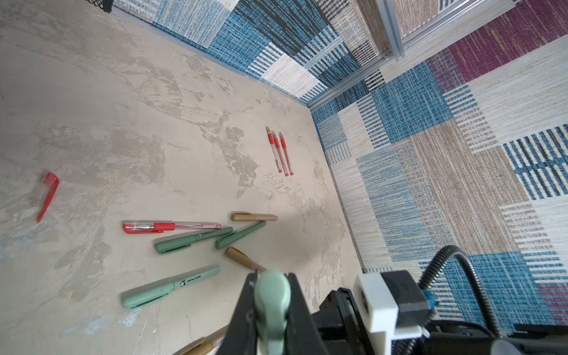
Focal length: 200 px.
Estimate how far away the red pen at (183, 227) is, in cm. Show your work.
Physical span ≈ 14.6 cm
Edge pixels: (123, 227), (221, 227)
Span in pixels = 221 - 123 = 98 px
Depth = focal length * physical span / span in pixels = 200 * 14.6 / 98 = 29.8 cm
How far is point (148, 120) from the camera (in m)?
0.341
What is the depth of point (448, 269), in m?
0.657
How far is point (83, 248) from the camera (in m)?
0.233
